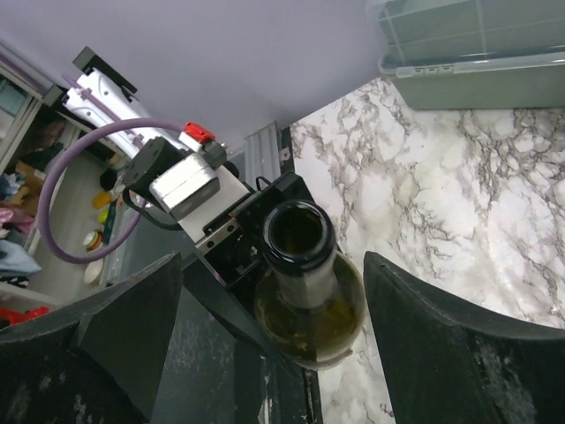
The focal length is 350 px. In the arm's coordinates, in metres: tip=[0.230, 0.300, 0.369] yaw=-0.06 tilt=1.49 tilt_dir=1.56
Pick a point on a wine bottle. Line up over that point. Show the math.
Wine bottle: at (311, 305)
Where the gripper would land: (331, 302)
Error right in the picture ≈ -0.004 m
Error up in the picture ≈ -0.006 m
Picture right, in the arm's axes = (cos(yaw), sin(yaw)) = (cos(-0.06), sin(-0.06)) = (0.998, -0.060)
Picture up, in the arm's axes = (-sin(yaw), cos(yaw)) = (0.060, 0.998)
Move = error right × picture right + error up × picture up = -0.004 × (0.998, -0.060) + (-0.006) × (0.060, 0.998) = (-0.004, -0.006) m
Target = tip + move = (0.230, 0.300) + (-0.004, -0.006) = (0.226, 0.294) m
Distance to move = √((-0.004)² + (-0.006)²) = 0.007 m
Already lined up (within 0.02 m)? 0.007 < 0.02, so yes
